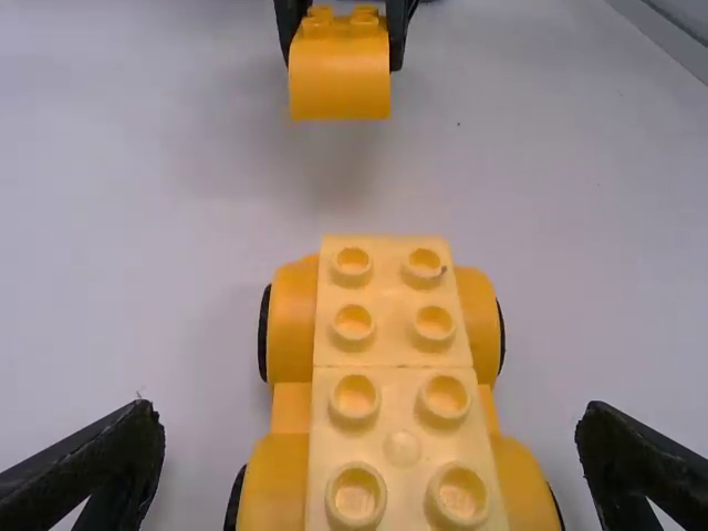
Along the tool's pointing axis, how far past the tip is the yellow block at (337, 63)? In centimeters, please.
8.1
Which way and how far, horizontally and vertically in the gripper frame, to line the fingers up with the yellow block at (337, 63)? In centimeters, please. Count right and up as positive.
-0.9, 7.1
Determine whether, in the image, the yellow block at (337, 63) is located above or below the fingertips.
above
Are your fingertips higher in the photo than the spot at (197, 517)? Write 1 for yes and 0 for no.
1
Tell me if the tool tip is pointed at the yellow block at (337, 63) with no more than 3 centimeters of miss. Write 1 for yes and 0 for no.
0
